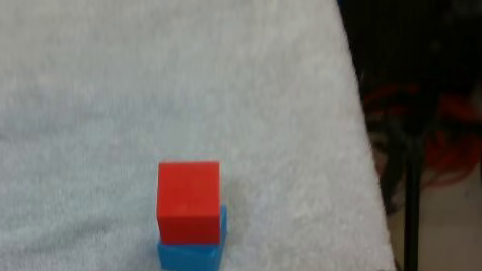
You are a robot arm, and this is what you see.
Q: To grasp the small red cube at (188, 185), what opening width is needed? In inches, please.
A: approx. 1.5 in
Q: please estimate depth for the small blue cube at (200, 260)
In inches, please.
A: approx. 16.3 in
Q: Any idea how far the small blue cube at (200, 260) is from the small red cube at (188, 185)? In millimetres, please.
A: approx. 57 mm
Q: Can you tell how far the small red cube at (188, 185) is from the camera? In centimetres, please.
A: approx. 39.0 cm
